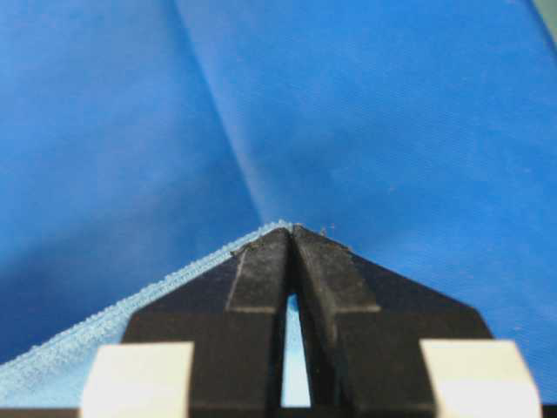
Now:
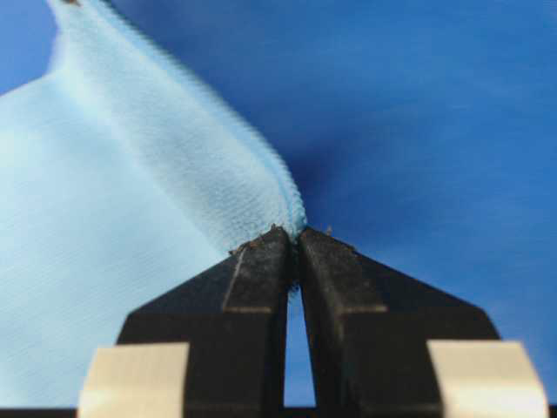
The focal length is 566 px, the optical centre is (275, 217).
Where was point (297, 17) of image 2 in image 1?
[330, 208]
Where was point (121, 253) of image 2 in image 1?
out of view
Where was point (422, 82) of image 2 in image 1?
[453, 291]
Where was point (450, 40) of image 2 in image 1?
[484, 249]
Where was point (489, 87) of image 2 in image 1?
[521, 304]
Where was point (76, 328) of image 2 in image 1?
out of view
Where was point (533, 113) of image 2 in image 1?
out of view
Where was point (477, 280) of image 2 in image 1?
out of view
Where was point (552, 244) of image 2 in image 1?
out of view
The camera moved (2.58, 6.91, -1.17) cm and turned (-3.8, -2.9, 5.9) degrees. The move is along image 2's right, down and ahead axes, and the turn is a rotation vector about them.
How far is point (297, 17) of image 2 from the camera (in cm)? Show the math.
Match in image 1: (330, 208)
Lens distortion: small
Corrected for the turn = (330, 208) rotated by (3.8, 2.9, -5.9) degrees = (356, 163)
Shift in y = 163 - 17 = 146 px
Pixels from centre = 163 - 217 = -54 px
Depth = (focal length * move down - pixels from centre * move ahead) / shift = (566 * 6.91 - (-54) * (-1.17)) / 146 = (3911.06 - 63.18) / 146 = 3847.88 / 146 = 26.4 cm
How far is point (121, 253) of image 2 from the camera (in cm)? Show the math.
Match in image 1: out of view, so can't triangulate
Depth by eye ≈ 23.4 cm
